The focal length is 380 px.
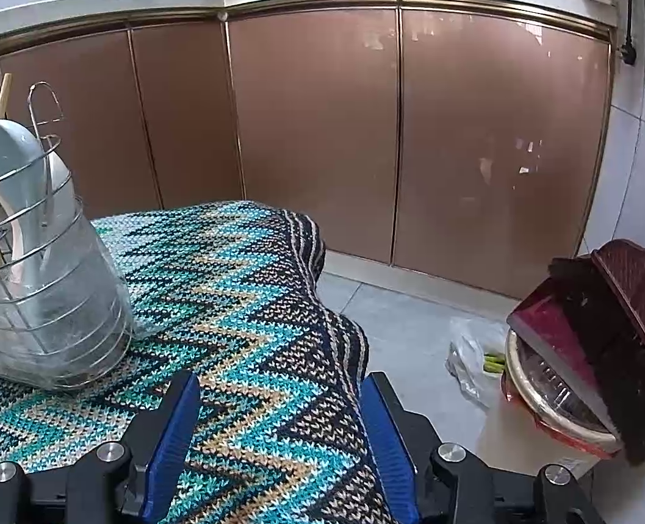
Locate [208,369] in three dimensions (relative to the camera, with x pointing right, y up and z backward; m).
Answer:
(-0.063, -0.060, -0.197)

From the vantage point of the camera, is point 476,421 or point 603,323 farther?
point 476,421

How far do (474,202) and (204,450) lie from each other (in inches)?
30.77

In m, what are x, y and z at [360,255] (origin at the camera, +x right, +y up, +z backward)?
(0.101, 0.018, -1.001)

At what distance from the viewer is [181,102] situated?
0.765 m

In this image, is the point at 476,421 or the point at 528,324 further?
the point at 476,421

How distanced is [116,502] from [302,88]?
35.35 inches

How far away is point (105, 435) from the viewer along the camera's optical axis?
0.505ft

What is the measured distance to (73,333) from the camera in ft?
0.533

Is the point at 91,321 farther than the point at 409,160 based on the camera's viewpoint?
No

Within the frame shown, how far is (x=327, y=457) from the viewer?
5.97 inches

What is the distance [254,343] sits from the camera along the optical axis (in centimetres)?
21.3

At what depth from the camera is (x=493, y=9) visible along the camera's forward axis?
0.556 meters

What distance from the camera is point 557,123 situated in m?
0.618

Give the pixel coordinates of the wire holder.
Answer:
[28, 295]

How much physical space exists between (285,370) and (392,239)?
2.528ft

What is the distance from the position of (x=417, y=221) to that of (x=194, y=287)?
70.1 centimetres

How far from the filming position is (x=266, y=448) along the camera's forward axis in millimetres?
156
